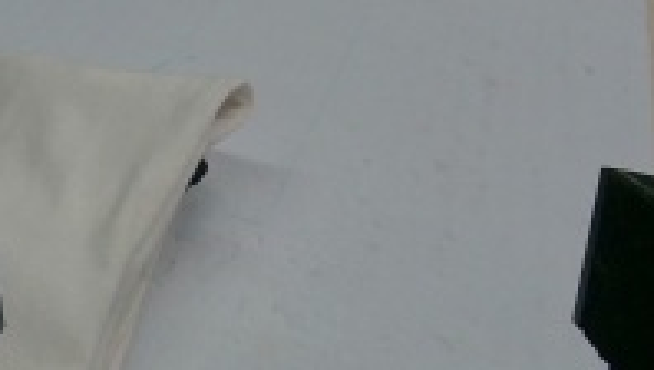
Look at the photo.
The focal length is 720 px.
- the point at [642, 308] depth (from camera): 10cm
- camera depth of the cloth seen at [11, 176]: 24cm
- the point at [325, 133] camera depth: 28cm
- deeper object, the point at [1, 275] vs the point at [576, 71]: The point at [576, 71]
- the point at [322, 14] depth from viewpoint: 35cm
- distance from the cloth seen at [11, 176] to the point at [216, 272]: 9cm
- the point at [216, 272] z-depth: 22cm
